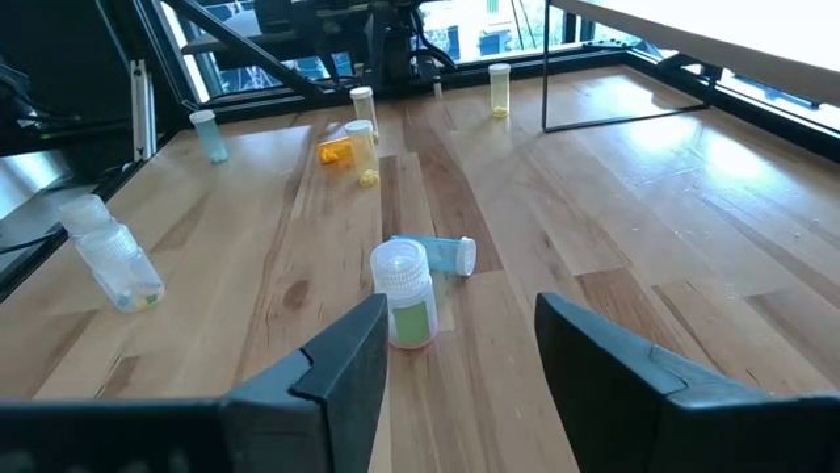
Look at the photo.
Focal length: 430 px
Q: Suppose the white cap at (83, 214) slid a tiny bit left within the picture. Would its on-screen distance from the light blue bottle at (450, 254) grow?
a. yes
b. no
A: a.
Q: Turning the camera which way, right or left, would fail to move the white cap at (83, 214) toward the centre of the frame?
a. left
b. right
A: b.
